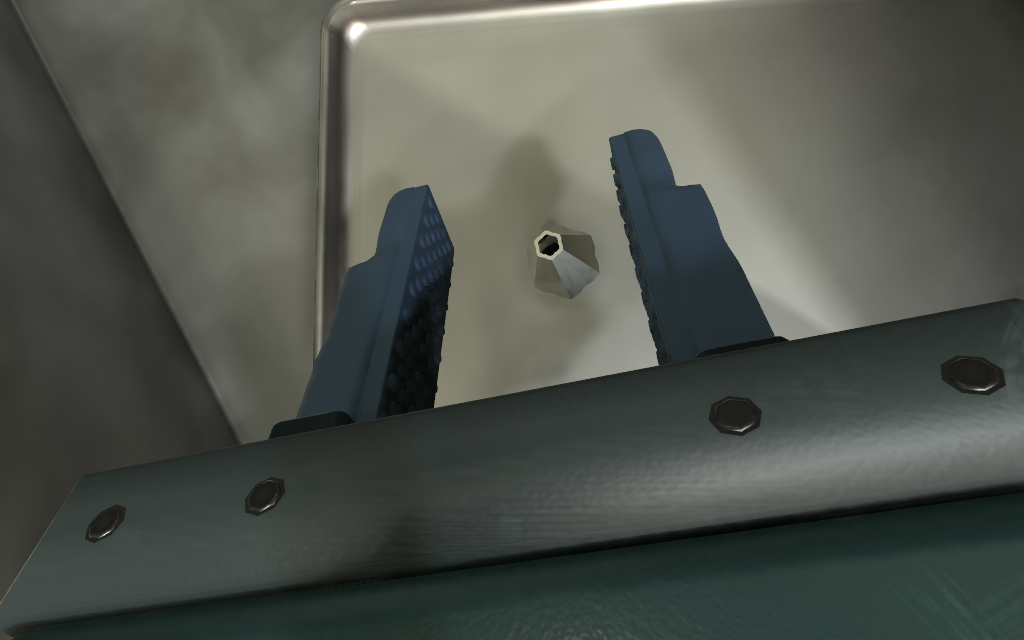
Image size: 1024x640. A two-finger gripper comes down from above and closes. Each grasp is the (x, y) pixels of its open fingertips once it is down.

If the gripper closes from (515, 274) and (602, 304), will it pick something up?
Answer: Yes

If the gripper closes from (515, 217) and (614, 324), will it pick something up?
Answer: Yes

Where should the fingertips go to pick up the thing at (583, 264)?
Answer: [[529, 227], [605, 307]]

